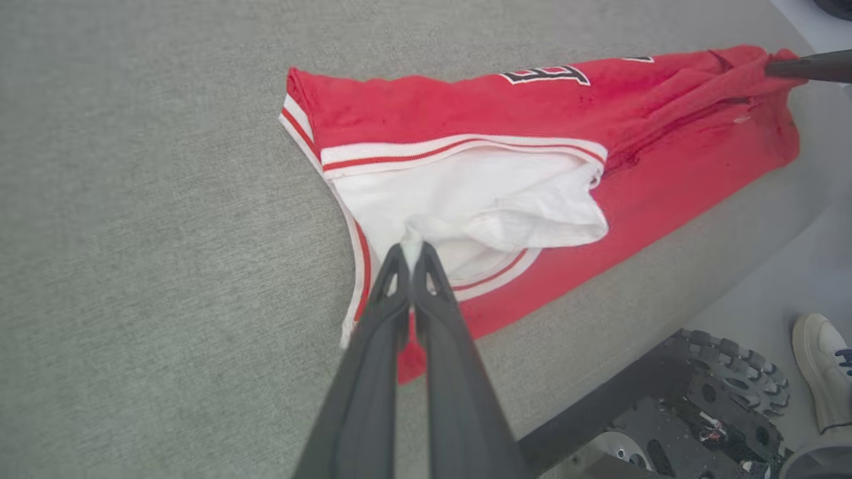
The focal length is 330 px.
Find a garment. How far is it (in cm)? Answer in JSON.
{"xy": [468, 161], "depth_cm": 19.1}
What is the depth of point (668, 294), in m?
0.24
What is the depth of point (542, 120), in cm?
22.5
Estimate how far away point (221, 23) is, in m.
0.23
